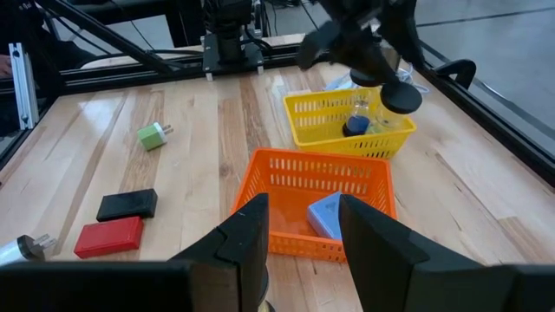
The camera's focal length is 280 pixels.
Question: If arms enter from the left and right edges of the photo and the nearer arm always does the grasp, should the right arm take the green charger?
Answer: no

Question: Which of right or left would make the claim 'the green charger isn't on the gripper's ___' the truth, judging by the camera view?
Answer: right

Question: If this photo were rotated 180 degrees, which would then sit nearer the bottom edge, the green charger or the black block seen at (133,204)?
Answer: the green charger

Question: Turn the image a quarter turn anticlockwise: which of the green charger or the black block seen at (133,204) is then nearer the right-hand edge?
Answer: the black block

